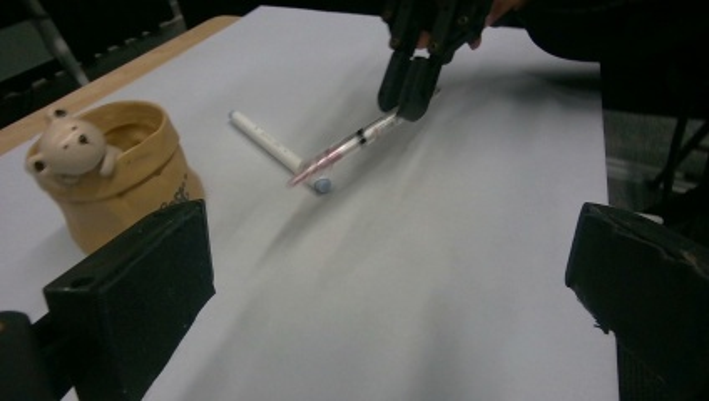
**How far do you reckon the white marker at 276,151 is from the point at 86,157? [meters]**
0.144 m

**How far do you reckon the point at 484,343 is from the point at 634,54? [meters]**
0.286 m

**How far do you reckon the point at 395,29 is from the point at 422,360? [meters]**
0.211 m

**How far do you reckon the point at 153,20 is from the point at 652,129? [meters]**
2.645 m

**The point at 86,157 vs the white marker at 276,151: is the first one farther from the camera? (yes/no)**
No.

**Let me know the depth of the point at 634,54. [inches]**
The camera is 12.0 in from the point at 634,54.

